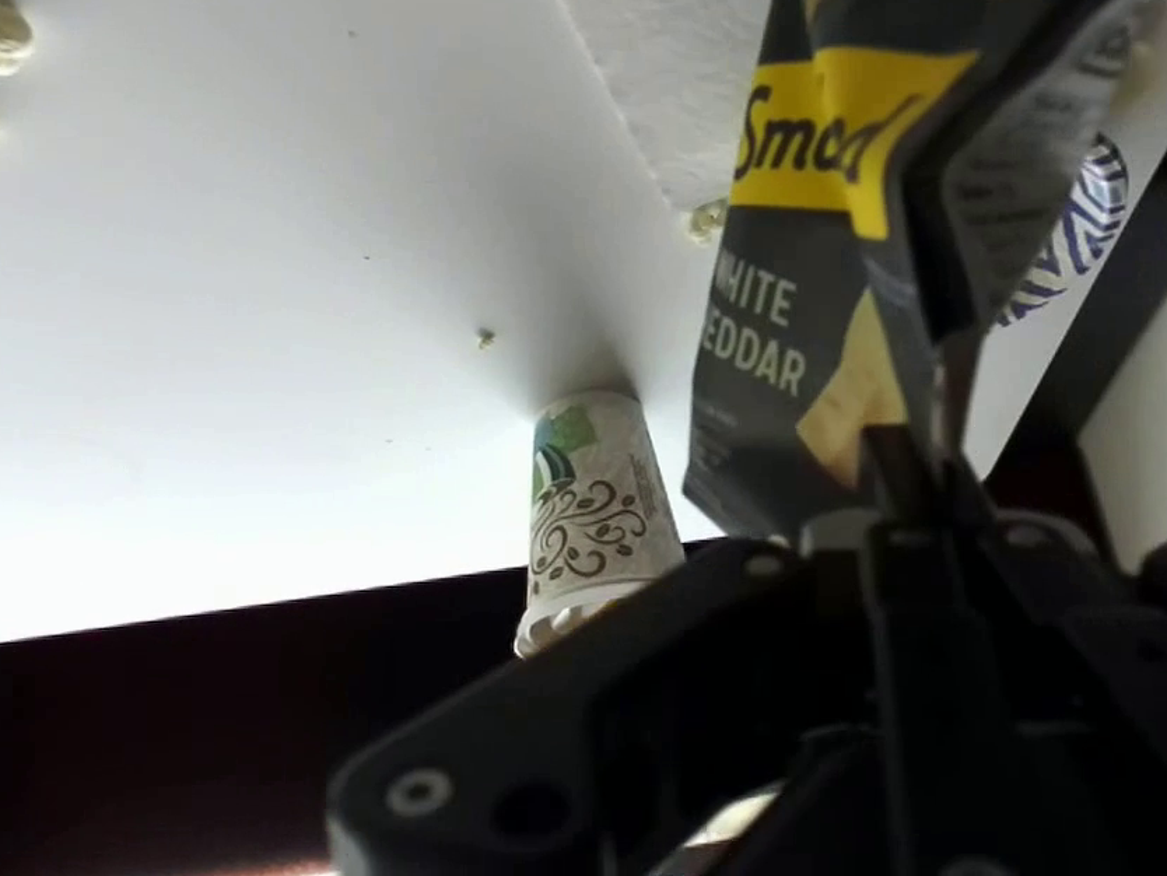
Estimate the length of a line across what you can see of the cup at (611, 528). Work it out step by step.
Actual size ~ 7.3 cm
Opposite edges: (530, 521), (678, 535)
Size in pixels = sqrt((678 - 530)**2 + (535 - 521)**2) = 149 px
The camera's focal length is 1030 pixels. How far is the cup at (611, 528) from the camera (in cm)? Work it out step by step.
Depth = focal length * actual size / size in pixels = 1030 * 7.3 / 149 = 50.5 cm
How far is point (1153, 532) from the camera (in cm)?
107.2
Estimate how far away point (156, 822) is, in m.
1.057
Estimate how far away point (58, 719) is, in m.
1.087
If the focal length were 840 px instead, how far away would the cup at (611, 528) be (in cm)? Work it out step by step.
Depth = focal length * actual size / size in pixels = 840 * 7.3 / 149 = 41.2 cm
